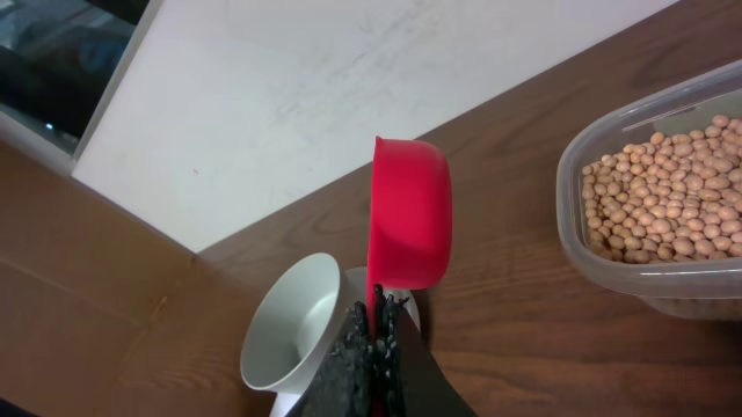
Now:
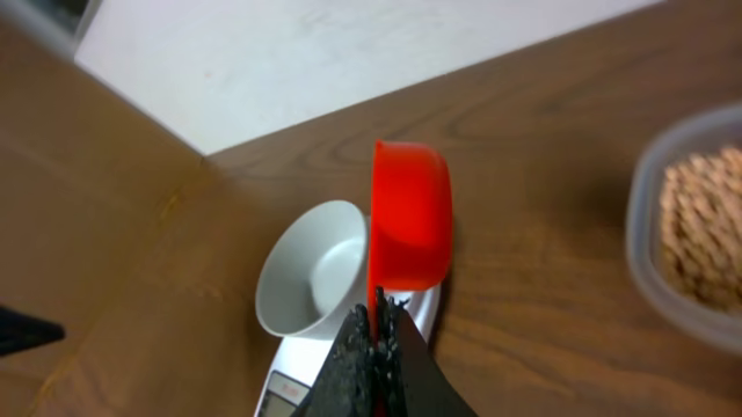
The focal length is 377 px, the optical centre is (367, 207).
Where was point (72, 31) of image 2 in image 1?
[71, 151]
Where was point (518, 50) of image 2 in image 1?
[465, 113]
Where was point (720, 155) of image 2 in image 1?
[621, 151]
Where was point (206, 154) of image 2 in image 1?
[197, 252]
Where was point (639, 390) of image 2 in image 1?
[613, 379]
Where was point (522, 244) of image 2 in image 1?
[489, 270]
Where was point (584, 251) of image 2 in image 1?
[544, 264]
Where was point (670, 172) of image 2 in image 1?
[585, 169]
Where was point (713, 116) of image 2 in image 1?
[605, 120]
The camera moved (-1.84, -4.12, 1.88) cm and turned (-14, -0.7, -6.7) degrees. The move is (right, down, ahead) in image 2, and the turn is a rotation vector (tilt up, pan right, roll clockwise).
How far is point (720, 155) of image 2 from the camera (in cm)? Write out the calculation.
In image 1: (621, 151)
Lens distortion: small
Corrected for the turn = (621, 151) rotated by (14, 0.7, 6.7) degrees = (654, 84)
Disparity in y = 84 − 155 = -71 px
Pixels from centre = 84 − 207 = -123 px
Depth = (focal length × move down − pixels from centre × move ahead) ÷ disparity = (377 × (-4.12) − (-123) × 1.88) ÷ (-71) = (-1553.24 − (-231.24)) ÷ (-71) = -1322 ÷ (-71) = 18.6 cm
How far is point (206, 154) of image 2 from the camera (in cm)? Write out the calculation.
In image 1: (197, 252)
Lens distortion: small
Corrected for the turn = (197, 252) rotated by (14, 0.7, 6.7) degrees = (203, 140)
Disparity in y = 140 − 154 = -14 px
Pixels from centre = 140 − 207 = -67 px
Depth = (focal length × move down − pixels from centre × move ahead) ÷ disparity = (377 × (-4.12) − (-67) × 1.88) ÷ (-14) = (-1553.24 − (-125.96)) ÷ (-14) = -1427.28 ÷ (-14) = 101.9 cm
